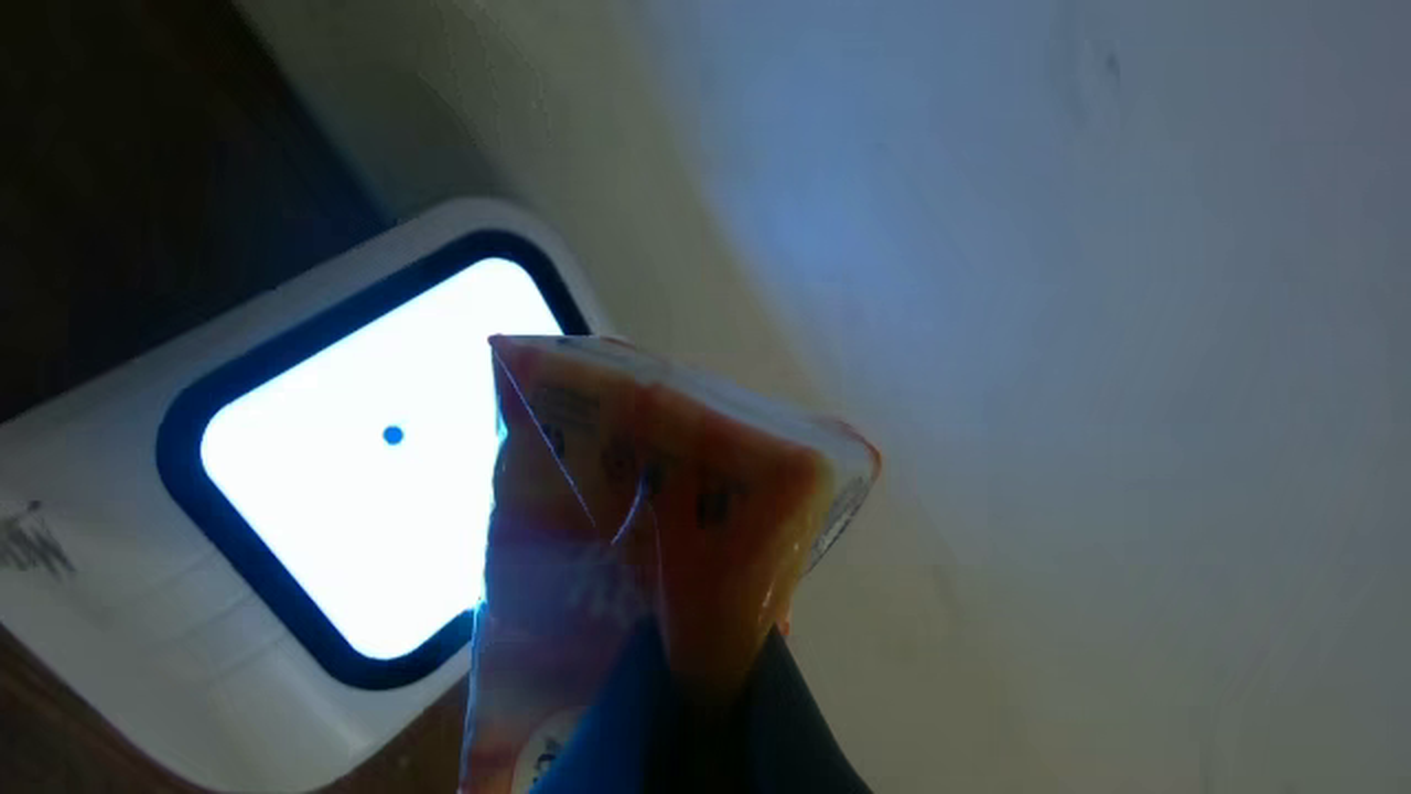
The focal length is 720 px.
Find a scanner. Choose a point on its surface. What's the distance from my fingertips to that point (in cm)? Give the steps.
Where the fingertips would meet: pixel (697, 657), depth ≈ 9.5 cm
Scanner: pixel (133, 607), depth ≈ 12.8 cm
Forward = object depth - fingertip depth = 12.8 - 9.5 = 3.3 cm
Right of the fingertips ≈ -10.2 cm
Down from the fingertips ≈ 0.4 cm
Distance = sqrt(forward^2 + right^2 + down^2) = sqrt(3.3^2 + (-10.2)^2 + 0.4^2) = 10.7 cm
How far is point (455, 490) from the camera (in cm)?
15.6
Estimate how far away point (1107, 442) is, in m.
0.175
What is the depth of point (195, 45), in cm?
19.6
